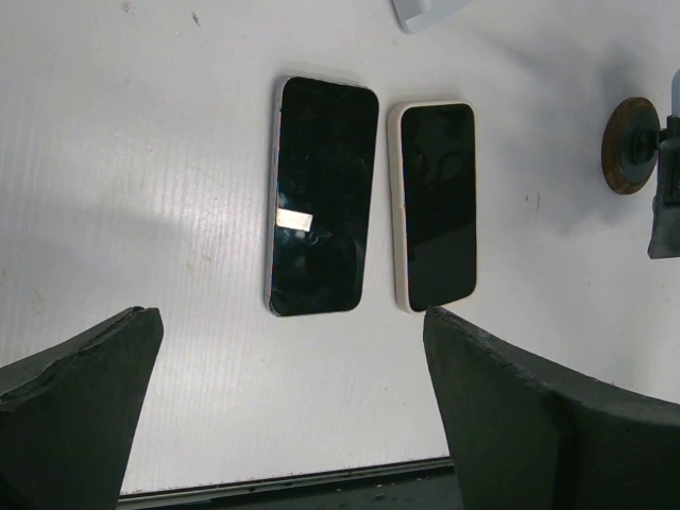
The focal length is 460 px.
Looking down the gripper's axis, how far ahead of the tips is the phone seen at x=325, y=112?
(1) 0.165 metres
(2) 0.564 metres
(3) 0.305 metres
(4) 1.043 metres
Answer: 1
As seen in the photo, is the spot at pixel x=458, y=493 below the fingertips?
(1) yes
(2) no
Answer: 1
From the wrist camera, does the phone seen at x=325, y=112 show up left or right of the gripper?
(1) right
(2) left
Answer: 1
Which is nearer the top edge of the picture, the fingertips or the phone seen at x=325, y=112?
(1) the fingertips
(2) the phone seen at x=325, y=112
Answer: 2
